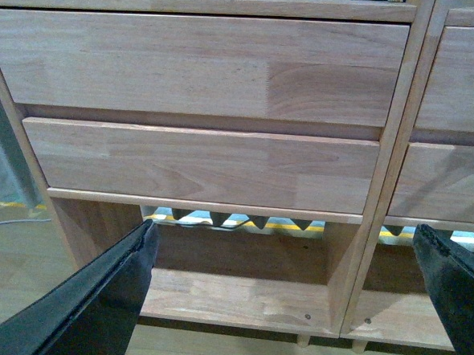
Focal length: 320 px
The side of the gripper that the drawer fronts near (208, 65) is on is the left.
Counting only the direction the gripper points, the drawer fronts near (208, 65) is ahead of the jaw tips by 13.7 inches.
